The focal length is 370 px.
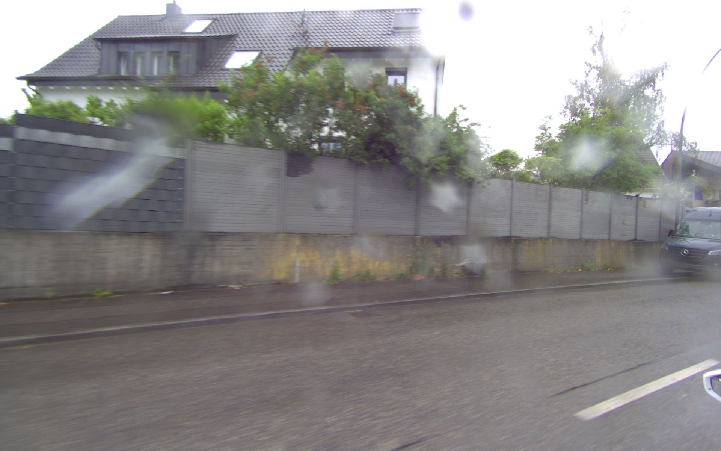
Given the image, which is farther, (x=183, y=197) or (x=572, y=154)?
(x=572, y=154)

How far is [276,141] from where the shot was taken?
8.17 meters

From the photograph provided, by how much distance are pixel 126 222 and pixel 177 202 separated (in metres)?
0.93

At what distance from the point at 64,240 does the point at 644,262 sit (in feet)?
64.6

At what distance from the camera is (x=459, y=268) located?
1076cm

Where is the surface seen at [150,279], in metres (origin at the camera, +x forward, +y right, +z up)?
(6.88, -3.97, -0.92)

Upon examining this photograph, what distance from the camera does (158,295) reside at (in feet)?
22.5

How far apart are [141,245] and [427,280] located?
257 inches

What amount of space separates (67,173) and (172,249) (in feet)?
6.79

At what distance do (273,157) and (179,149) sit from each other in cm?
187

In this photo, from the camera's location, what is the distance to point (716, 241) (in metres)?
13.0

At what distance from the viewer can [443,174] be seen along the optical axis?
1060 centimetres

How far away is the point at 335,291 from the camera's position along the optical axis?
8.34 m

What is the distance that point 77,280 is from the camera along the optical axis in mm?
6392

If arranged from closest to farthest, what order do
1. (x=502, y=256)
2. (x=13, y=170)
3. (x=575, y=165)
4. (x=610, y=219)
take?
(x=13, y=170) → (x=502, y=256) → (x=575, y=165) → (x=610, y=219)

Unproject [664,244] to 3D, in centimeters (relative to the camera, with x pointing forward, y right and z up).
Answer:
(1392, 1135, -60)

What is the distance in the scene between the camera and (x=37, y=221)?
620 centimetres

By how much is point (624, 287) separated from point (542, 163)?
16.0 feet

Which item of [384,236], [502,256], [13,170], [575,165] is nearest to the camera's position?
[13,170]

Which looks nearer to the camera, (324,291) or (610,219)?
(324,291)

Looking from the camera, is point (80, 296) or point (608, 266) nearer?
point (80, 296)

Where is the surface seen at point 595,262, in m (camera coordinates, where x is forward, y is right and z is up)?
(14.15, 8.87, -1.27)

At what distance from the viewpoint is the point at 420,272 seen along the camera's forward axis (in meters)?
9.95
